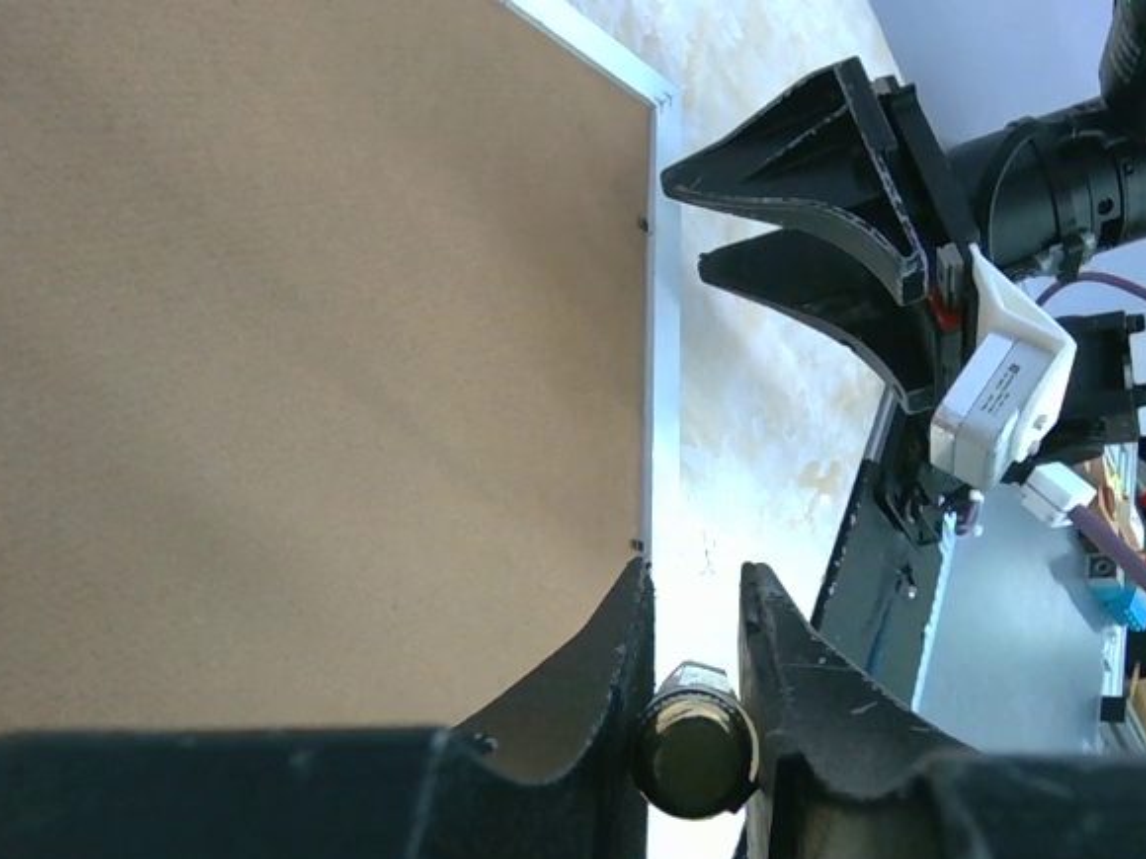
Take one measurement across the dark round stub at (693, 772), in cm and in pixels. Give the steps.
Real size ≈ 1.5 cm
Edge pixels: (693, 692), (693, 818)
Size in the image = 818 - 692 = 126 px
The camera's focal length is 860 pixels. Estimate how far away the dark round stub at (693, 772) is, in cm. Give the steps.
Distance = focal length · real size / size in the image = 860 · 1.5 / 126 = 10.2 cm
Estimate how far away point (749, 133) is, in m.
0.333
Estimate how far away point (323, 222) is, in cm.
25.8
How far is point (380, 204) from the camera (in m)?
0.273
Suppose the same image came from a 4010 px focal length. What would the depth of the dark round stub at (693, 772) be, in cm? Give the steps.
Distance = focal length · real size / size in the image = 4010 · 1.5 / 126 = 47.7 cm
